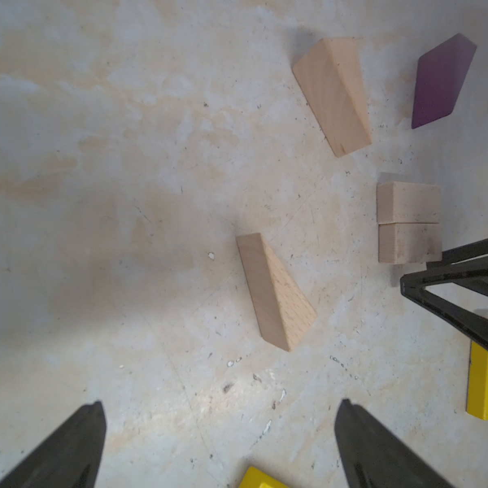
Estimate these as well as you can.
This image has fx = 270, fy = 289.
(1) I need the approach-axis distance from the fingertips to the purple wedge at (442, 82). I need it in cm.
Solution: 17.8
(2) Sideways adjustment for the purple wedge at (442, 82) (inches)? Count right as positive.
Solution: +7.0
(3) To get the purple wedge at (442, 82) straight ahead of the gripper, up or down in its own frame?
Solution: up
